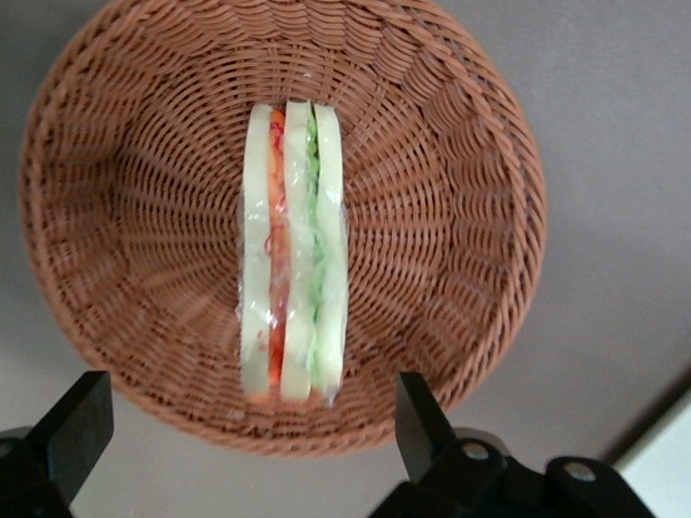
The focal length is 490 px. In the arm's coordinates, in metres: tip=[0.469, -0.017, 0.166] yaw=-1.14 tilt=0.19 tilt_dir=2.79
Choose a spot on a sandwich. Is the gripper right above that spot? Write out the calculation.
Sandwich: pixel (293, 248)
Where the gripper would land: (283, 304)
Error right in the picture ~ 0.002 m
Error up in the picture ~ 0.020 m
Picture right, in the arm's axes = (cos(yaw), sin(yaw)) = (cos(-1.14), sin(-1.14)) = (0.418, -0.909)
Picture up, in the arm's axes = (-sin(yaw), cos(yaw)) = (0.909, 0.418)
Move = error right * picture right + error up * picture up = 0.002 * (0.418, -0.909) + 0.020 * (0.909, 0.418) = (0.019, 0.007) m
Target = tip + move = (0.469, -0.017) + (0.019, 0.007) = (0.488, -0.010) m
Distance to move = sqrt(0.019**2 + 0.007**2) = 0.02025 m
Lined up (within 0.02 m)? 0.02025 >= 0.02, so no
